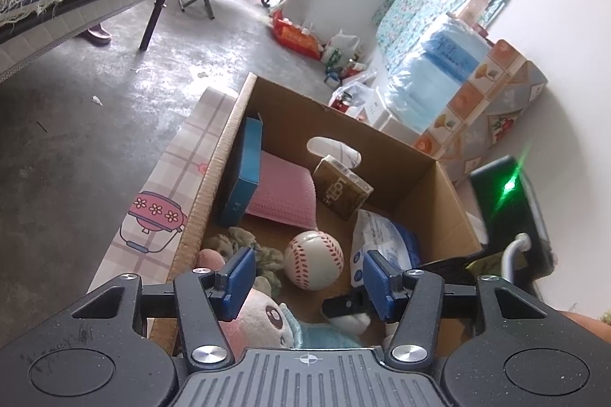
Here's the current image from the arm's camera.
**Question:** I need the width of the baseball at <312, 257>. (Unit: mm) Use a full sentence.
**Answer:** The baseball at <312, 257> has a width of 54 millimeters.

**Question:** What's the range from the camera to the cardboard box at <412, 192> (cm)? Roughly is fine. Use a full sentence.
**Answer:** The z-distance from the camera to the cardboard box at <412, 192> is 47 centimeters.

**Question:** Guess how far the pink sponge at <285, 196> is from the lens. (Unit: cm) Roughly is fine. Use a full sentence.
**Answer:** From the viewpoint of this photo, the pink sponge at <285, 196> is 37 centimeters away.

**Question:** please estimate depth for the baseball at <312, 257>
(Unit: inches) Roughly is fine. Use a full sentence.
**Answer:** From the viewpoint of this photo, the baseball at <312, 257> is 11 inches away.

